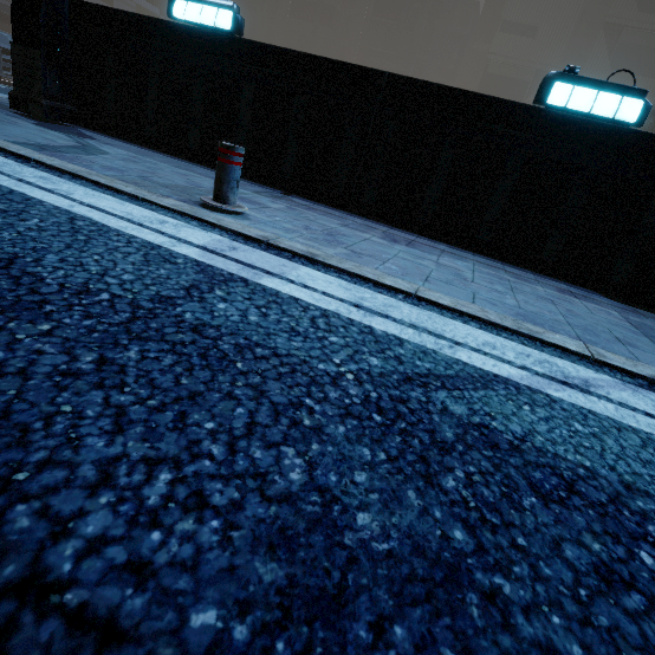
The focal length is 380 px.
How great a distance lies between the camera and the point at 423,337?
6.84 ft

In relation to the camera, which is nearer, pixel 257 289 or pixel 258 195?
pixel 257 289

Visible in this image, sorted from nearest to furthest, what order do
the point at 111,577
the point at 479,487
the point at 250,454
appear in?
the point at 111,577 → the point at 250,454 → the point at 479,487

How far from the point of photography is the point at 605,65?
45.7 meters

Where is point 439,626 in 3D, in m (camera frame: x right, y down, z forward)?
(0.22, 0.59, 0.75)

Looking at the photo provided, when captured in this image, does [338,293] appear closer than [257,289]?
No

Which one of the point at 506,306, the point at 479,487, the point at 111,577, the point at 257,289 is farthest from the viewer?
the point at 506,306

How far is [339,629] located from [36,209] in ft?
9.15

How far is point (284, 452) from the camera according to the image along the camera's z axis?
1.07 m

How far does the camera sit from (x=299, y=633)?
2.25 ft

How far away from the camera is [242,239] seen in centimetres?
307

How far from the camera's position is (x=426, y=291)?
9.42 feet

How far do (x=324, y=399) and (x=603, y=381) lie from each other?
1.83 metres

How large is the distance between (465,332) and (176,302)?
1652 mm

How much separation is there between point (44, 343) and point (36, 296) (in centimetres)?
36

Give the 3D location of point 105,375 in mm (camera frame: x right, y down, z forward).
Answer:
(-674, 145, 1179)

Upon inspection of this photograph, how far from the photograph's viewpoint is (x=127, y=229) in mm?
2477

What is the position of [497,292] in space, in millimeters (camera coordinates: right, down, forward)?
(1625, -335, 3554)

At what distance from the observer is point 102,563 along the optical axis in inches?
28.2

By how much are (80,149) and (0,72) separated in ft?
78.7

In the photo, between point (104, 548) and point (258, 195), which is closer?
point (104, 548)

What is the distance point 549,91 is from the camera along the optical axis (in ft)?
15.6

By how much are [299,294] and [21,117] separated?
23.1ft
